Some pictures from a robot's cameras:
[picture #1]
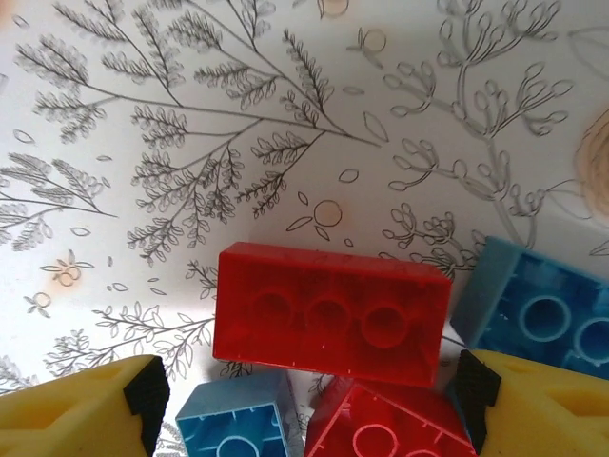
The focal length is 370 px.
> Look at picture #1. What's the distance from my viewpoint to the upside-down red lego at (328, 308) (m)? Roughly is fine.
Roughly 0.11 m.
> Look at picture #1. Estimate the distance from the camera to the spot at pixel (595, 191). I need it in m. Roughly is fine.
Close to 0.11 m.
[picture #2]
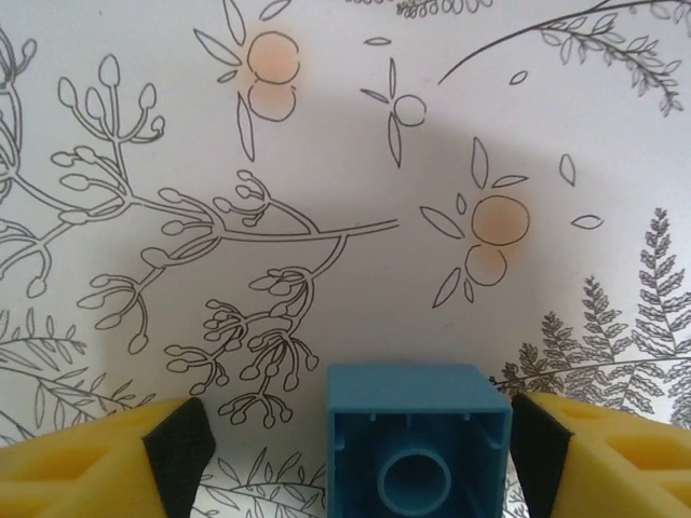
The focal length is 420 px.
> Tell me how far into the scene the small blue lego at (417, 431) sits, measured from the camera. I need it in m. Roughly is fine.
Its depth is about 0.08 m.
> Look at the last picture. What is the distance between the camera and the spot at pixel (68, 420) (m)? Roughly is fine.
0.09 m or so.
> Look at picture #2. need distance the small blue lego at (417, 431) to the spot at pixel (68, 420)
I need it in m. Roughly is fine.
Looks like 0.08 m.
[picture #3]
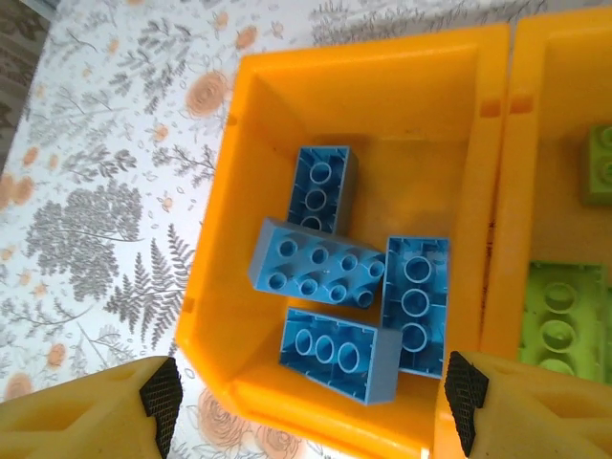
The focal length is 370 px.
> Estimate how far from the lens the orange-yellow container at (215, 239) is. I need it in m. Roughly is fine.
Looks like 0.17 m.
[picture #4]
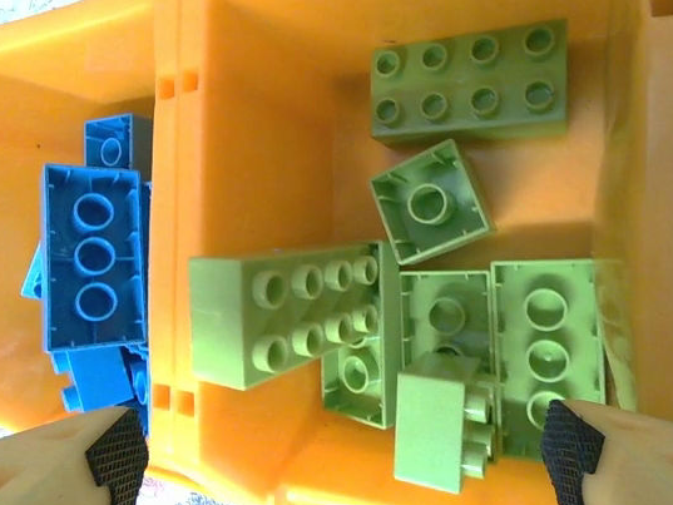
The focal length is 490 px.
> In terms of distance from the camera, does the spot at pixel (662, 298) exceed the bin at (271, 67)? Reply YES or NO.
NO
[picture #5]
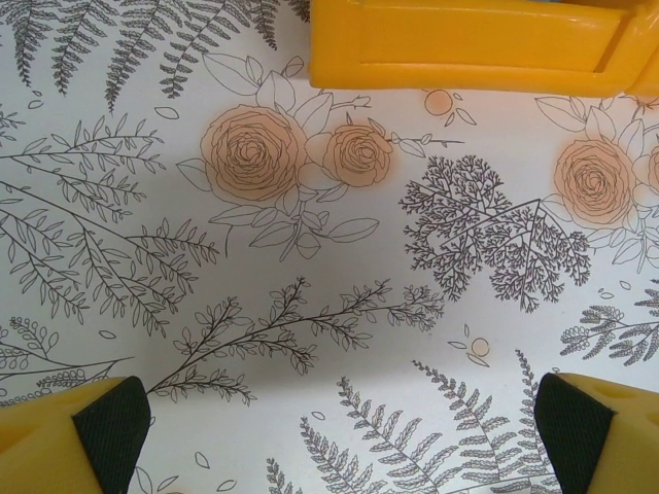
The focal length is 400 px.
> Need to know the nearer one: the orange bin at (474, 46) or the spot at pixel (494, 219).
The orange bin at (474, 46), by the look of it.
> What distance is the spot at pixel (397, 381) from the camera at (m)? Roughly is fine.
Estimated at 0.15 m.
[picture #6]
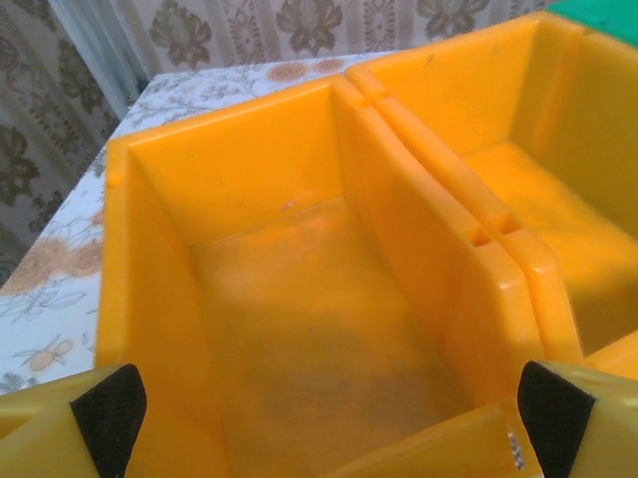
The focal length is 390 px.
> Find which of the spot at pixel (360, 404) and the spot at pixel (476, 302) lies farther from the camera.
The spot at pixel (360, 404) is further.
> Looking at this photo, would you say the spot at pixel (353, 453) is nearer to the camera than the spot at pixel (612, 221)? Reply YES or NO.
YES
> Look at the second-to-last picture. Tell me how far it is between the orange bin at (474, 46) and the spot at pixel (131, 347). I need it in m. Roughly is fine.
Around 0.16 m, point to point.
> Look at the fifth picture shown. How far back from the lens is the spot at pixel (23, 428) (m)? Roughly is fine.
Roughly 0.07 m from the viewpoint.
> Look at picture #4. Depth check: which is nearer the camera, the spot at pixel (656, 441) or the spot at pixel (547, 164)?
The spot at pixel (656, 441) is closer.
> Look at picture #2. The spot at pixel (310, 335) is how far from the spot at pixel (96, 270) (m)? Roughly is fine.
Straight line: 0.05 m.
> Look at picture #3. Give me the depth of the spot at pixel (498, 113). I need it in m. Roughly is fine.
Roughly 0.13 m.
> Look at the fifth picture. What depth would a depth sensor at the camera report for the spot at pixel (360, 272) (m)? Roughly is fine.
Somewhere near 0.16 m.
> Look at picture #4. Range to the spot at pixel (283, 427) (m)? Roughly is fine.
0.16 m from the camera.
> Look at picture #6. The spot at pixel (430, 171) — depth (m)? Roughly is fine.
Estimated at 0.14 m.
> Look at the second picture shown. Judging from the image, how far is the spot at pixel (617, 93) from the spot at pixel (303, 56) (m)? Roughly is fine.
About 0.07 m.
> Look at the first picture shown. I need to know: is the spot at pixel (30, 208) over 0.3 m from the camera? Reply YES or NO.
NO
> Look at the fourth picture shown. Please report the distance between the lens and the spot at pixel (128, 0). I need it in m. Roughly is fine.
That's 0.14 m.
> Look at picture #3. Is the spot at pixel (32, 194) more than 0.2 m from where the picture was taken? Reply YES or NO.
YES
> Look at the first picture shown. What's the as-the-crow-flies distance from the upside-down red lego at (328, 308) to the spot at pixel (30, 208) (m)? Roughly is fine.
My estimate is 0.11 m.
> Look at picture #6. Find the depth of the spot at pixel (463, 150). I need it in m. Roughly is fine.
0.25 m, roughly.
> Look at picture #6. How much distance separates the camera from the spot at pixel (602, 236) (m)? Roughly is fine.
It's 0.20 m away.
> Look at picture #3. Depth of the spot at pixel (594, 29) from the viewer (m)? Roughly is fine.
Estimated at 0.12 m.
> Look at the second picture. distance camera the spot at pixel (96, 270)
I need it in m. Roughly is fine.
0.09 m, roughly.
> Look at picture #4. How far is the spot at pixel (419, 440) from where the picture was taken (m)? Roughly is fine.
Its depth is about 0.14 m.
